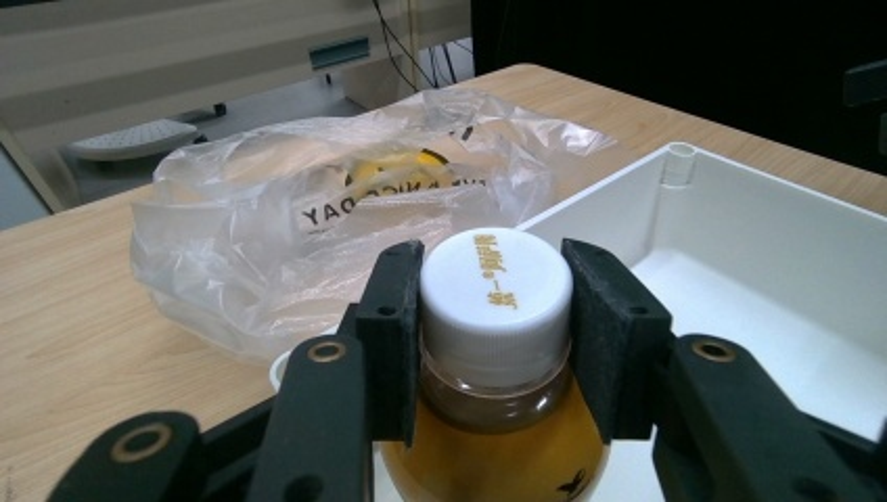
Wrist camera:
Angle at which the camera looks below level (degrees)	40 deg
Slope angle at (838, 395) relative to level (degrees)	2 deg
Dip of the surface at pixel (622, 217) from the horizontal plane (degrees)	81 deg
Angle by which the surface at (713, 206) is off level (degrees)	84 deg
